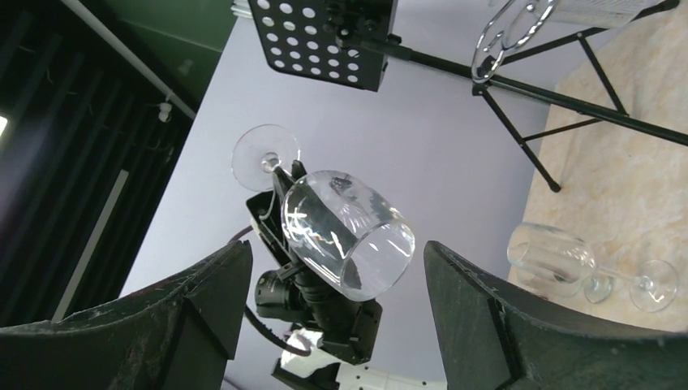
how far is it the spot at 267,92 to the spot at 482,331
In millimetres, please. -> Somewhere around 1006 mm.
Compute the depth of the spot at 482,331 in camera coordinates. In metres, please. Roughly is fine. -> That's 0.09 m.
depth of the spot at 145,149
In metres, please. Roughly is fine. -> Approximately 2.49 m.
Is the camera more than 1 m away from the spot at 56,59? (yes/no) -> yes
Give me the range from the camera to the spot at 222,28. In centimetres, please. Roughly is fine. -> That's 149 cm.
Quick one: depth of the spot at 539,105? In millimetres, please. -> Depth: 981 mm.
